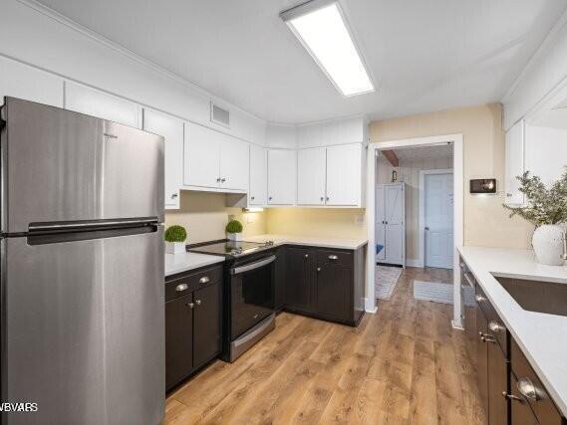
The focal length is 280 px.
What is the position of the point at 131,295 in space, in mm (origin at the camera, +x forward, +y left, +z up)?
(1414, 783, -423)

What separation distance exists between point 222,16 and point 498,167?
301 centimetres

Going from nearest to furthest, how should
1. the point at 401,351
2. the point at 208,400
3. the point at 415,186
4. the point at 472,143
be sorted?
the point at 208,400
the point at 401,351
the point at 472,143
the point at 415,186

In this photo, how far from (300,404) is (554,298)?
5.56ft

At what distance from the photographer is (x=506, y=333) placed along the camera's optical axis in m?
1.21

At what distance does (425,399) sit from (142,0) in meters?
2.99

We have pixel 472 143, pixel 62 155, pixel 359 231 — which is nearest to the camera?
pixel 62 155

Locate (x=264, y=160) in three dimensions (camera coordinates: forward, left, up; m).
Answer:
(3.64, 0.25, 0.67)

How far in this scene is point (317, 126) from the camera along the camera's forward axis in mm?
3609

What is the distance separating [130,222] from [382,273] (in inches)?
204

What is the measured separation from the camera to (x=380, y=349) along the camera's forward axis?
2669 mm

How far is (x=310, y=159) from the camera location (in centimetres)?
364

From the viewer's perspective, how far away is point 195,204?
9.87 feet

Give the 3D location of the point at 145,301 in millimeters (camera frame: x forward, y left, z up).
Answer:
(1496, 746, -479)

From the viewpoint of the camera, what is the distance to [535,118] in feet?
7.51

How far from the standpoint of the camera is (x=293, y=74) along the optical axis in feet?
7.48

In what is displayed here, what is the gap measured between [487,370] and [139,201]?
6.73 ft

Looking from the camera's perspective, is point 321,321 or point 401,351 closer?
point 401,351

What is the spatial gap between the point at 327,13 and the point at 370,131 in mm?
2236

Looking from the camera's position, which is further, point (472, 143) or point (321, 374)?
point (472, 143)

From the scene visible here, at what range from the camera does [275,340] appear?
281cm

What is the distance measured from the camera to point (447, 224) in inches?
240
